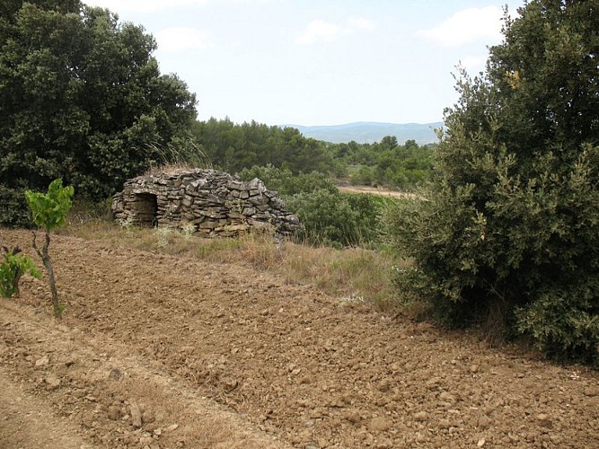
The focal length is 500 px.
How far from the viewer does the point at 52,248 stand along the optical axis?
26.1ft

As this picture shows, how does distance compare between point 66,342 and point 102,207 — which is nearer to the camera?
point 66,342

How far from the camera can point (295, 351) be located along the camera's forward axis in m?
4.38

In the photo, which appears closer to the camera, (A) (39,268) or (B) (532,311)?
(B) (532,311)

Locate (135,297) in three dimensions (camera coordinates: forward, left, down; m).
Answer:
(5.76, 1.89, 0.84)

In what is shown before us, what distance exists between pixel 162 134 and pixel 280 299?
292 inches

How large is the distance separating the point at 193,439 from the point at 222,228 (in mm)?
6069

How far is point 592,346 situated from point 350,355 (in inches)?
73.0

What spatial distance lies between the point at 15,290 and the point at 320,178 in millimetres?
12303

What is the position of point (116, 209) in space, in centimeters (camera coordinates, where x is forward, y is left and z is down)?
(1026, 375, -30)

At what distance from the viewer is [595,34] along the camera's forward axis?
4242mm

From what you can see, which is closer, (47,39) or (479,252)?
(479,252)

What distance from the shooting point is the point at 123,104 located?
36.4ft

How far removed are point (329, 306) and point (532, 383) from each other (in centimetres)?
219

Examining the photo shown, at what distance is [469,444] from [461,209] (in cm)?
189

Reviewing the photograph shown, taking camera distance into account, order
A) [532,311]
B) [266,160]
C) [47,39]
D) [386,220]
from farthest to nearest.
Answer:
[266,160], [47,39], [386,220], [532,311]

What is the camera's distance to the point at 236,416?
3547 mm

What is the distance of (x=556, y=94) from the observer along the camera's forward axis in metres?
4.34

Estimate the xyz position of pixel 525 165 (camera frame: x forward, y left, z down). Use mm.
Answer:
(4340, -1961, -510)

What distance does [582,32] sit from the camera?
13.7 feet

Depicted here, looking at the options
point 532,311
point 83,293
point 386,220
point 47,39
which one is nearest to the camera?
point 532,311

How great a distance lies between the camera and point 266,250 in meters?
7.31

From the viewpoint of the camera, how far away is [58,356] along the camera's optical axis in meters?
4.28
